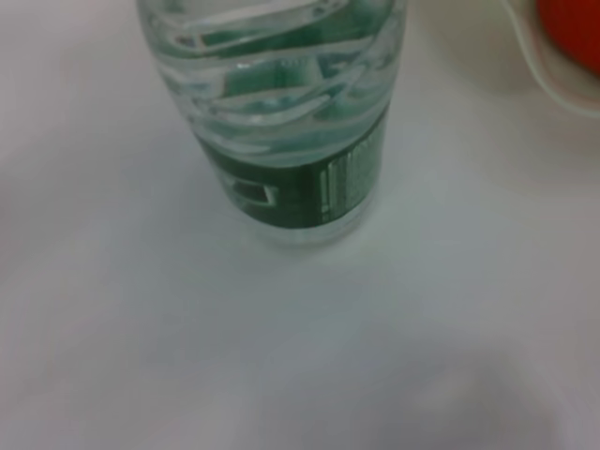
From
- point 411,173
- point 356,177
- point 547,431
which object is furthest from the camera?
point 411,173

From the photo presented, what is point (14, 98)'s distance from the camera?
0.25 m

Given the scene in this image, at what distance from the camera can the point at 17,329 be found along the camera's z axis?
0.703ft

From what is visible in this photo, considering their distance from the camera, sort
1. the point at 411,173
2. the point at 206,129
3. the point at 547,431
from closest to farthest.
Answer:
the point at 206,129
the point at 547,431
the point at 411,173

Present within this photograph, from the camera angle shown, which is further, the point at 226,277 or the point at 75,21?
the point at 75,21

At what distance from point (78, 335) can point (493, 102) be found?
0.608 ft

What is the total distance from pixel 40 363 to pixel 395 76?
17.7cm

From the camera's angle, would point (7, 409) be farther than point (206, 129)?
Yes

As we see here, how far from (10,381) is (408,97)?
0.615ft

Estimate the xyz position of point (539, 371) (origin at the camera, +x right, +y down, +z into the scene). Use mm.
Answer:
(81, 50, 198)

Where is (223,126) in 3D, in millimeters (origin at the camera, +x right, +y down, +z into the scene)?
(-19, -23, 132)

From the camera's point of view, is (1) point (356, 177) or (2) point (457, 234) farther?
(2) point (457, 234)

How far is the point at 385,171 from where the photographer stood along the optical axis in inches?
8.88

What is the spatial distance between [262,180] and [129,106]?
117 mm

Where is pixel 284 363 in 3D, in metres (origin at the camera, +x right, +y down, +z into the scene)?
(-0.008, 0.049, 0.204)

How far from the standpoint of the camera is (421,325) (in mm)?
205

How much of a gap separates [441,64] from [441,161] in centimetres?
4.5

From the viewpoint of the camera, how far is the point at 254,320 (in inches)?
8.26

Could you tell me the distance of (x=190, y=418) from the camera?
0.657 ft

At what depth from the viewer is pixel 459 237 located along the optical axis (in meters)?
0.21

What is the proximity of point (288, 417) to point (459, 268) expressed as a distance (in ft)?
0.27

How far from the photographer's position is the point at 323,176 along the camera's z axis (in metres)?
0.15

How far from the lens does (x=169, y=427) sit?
0.655 ft
